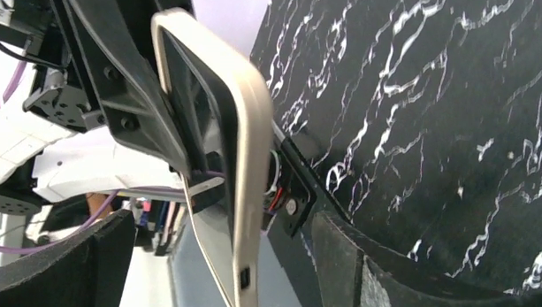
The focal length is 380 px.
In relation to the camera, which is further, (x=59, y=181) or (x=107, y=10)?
(x=59, y=181)

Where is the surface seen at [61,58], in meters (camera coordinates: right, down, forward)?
(-0.164, -0.074, 0.291)

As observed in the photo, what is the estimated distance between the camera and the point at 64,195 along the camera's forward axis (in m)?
0.476

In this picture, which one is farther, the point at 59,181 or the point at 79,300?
the point at 59,181

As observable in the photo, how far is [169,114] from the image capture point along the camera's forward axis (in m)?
0.169

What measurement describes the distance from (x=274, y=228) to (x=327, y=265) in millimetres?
420

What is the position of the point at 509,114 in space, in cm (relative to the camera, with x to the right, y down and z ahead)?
(16.2, -2.6, 27.4)

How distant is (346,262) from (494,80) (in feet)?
0.806

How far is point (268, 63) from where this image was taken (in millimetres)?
646

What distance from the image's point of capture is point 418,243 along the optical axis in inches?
12.55

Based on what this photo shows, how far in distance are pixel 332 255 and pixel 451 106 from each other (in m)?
0.245

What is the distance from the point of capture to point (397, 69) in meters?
0.377

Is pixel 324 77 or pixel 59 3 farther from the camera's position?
pixel 324 77

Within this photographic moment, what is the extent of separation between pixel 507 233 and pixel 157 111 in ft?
0.772

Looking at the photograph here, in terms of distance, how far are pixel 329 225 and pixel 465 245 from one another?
206 mm

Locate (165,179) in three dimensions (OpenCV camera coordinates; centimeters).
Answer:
(-13.2, 3.2, 47.1)

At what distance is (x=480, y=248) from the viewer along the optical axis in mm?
274

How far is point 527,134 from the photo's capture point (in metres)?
0.261

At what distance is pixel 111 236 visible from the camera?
0.116m

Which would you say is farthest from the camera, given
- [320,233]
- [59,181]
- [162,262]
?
[162,262]

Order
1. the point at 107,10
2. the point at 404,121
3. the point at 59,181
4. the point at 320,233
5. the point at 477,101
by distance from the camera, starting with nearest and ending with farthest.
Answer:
the point at 320,233, the point at 107,10, the point at 477,101, the point at 404,121, the point at 59,181

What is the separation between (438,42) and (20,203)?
49.8cm

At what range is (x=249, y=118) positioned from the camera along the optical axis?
115mm
